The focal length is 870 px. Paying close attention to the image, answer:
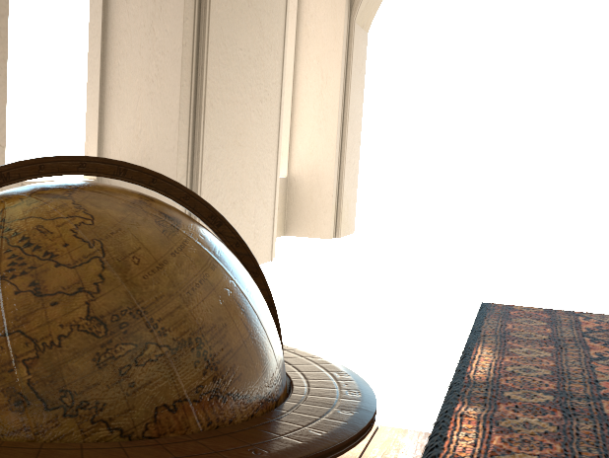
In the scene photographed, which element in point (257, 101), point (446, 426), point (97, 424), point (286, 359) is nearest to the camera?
point (97, 424)

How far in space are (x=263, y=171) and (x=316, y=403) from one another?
10342mm

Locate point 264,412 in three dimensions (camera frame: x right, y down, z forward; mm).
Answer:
(-76, 346, 1643)

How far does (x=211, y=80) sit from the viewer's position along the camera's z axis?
976cm

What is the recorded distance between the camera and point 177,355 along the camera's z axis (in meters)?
1.49

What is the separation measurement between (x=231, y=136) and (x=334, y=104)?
21.3 ft

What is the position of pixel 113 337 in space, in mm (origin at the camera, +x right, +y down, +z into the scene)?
(-320, 181, 1442)

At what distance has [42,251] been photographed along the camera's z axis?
1.50 m

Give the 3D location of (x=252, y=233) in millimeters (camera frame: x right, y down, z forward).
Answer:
(-698, 60, 11721)

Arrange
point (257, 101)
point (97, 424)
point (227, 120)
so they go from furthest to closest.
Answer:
point (257, 101)
point (227, 120)
point (97, 424)

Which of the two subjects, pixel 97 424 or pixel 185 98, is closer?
pixel 97 424

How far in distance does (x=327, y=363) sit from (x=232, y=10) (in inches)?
343

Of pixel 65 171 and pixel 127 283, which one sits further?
pixel 65 171

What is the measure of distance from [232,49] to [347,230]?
819cm

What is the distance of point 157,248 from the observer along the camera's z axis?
1589mm

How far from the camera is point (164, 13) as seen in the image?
30.0 feet

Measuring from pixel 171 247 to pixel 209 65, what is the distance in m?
8.30

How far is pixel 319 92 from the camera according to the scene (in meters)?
16.8

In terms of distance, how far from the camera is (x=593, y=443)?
483cm

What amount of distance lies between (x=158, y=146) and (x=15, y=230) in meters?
7.83

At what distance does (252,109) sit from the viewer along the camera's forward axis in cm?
1131

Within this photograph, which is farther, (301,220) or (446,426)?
(301,220)

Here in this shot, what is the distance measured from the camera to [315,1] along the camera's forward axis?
659 inches
